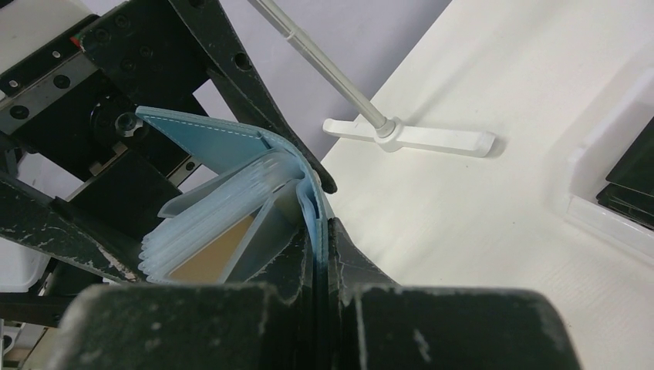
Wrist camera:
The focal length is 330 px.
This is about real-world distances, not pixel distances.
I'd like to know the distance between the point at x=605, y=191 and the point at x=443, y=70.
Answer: about 0.333 m
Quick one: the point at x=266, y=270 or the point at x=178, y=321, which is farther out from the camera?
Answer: the point at x=266, y=270
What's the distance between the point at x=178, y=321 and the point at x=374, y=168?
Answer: about 0.570 m
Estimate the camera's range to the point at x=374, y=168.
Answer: about 0.591 m
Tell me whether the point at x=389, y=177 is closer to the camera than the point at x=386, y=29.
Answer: yes
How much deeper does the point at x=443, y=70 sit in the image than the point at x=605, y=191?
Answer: about 0.252 m
